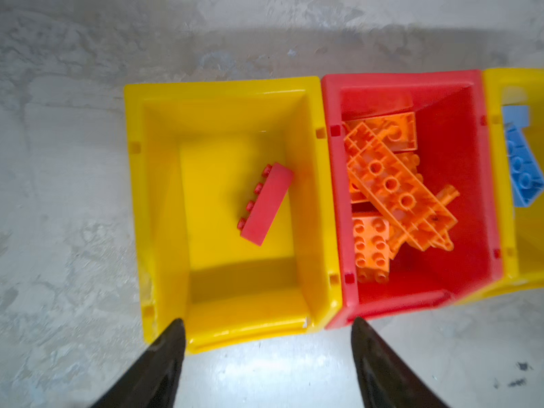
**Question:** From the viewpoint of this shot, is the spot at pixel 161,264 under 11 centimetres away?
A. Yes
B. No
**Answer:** B. No

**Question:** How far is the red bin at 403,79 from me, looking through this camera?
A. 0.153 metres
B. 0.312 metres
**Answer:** A. 0.153 metres

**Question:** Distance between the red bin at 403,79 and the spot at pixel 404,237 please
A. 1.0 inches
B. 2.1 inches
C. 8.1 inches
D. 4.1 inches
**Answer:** D. 4.1 inches

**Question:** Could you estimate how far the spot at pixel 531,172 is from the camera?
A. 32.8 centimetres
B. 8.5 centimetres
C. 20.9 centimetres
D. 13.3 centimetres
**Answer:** C. 20.9 centimetres

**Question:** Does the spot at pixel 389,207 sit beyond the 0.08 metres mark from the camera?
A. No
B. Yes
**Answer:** B. Yes

